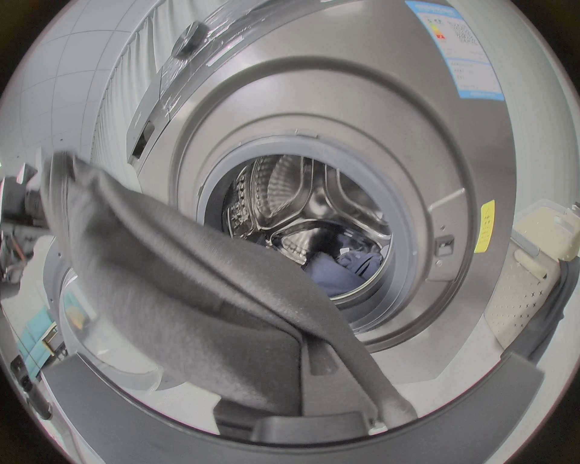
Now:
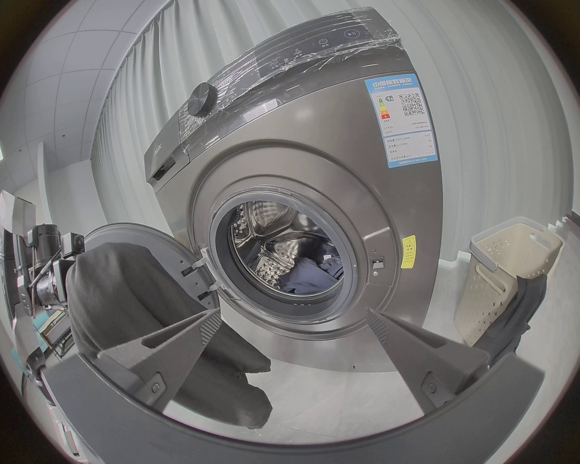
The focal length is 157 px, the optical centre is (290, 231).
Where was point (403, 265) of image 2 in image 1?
[477, 248]
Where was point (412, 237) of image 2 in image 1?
[492, 204]
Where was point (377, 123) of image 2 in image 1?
[433, 42]
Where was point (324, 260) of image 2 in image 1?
[341, 254]
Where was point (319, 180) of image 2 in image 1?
[362, 113]
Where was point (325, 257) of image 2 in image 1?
[342, 251]
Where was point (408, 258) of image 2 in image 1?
[484, 236]
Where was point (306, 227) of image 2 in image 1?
[320, 215]
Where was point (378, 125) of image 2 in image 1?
[435, 44]
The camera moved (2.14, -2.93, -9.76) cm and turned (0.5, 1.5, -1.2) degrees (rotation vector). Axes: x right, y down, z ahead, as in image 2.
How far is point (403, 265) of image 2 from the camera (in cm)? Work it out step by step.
Same point in image 1: (477, 248)
Lens distortion: too large to triangulate
Depth ≈ 20.3 cm
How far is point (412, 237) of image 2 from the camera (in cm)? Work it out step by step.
Same point in image 1: (492, 204)
Lens distortion: too large to triangulate
Depth ≈ 18.3 cm
